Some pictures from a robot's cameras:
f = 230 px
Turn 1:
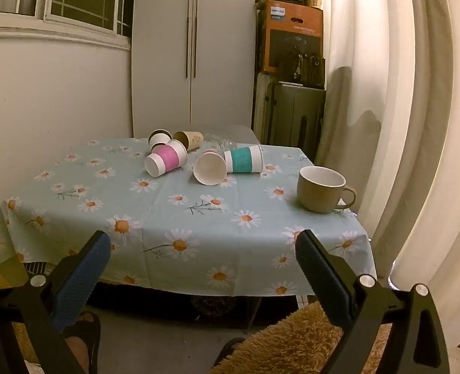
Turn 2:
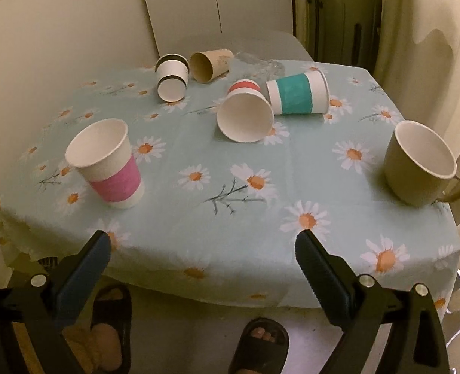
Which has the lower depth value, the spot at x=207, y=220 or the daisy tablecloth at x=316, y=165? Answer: the spot at x=207, y=220
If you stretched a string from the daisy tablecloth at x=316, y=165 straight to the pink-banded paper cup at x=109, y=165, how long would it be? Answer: 0.24 metres
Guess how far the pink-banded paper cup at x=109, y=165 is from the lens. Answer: 0.19 metres
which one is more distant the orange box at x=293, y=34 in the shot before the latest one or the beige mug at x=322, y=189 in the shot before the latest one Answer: the orange box
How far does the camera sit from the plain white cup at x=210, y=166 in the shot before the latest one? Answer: 0.50 metres
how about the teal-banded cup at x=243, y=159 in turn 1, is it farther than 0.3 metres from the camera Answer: yes
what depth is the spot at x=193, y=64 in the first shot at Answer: 1.59 metres
